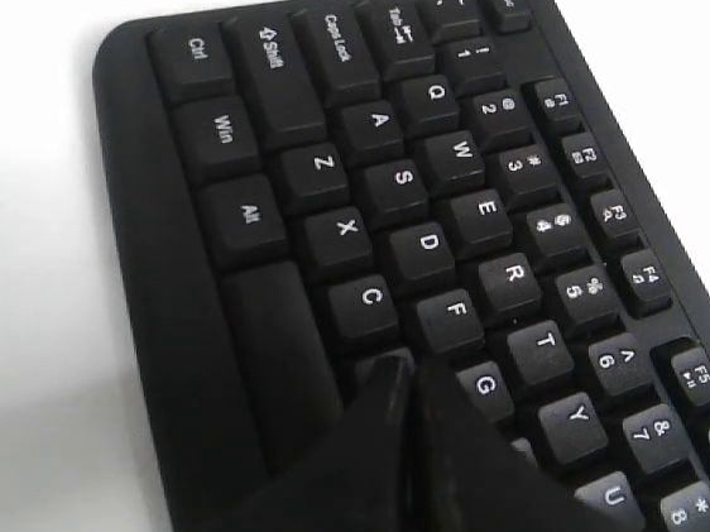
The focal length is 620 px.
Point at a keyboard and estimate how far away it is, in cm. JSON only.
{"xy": [355, 178], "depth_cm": 16.3}
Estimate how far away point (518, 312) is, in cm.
15.9
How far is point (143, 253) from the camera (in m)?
0.149
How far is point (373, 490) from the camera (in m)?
0.069
